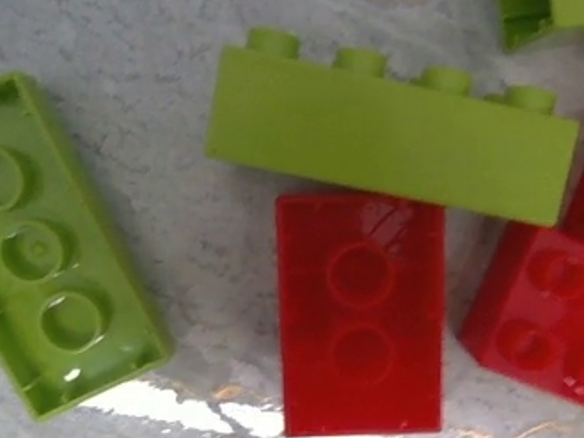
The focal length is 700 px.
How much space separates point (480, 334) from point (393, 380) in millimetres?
22

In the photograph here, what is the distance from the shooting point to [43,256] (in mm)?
146

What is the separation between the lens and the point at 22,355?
0.478 ft

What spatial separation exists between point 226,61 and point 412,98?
0.03m

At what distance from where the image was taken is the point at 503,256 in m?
0.15

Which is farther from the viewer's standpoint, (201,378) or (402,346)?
(201,378)

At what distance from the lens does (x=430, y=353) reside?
13.4 cm

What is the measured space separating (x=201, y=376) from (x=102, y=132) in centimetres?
5.7

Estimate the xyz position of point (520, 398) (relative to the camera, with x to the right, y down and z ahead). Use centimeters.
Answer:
(5.4, 4.2, 15.7)

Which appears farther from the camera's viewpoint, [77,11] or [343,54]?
[77,11]

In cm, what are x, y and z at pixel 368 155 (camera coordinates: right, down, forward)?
(1.3, -1.1, 12.1)

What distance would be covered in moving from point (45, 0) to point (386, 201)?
0.269 feet

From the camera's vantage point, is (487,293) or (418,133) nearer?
(418,133)

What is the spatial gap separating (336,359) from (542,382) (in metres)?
0.04

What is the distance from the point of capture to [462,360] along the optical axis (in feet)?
0.51

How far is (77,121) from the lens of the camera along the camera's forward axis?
15.3 centimetres

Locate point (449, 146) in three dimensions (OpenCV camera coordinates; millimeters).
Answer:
(28, -13, 121)

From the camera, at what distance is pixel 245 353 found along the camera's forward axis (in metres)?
0.16

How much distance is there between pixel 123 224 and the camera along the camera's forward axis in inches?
6.08

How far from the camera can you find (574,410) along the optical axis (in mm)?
157

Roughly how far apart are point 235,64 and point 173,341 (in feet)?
0.21
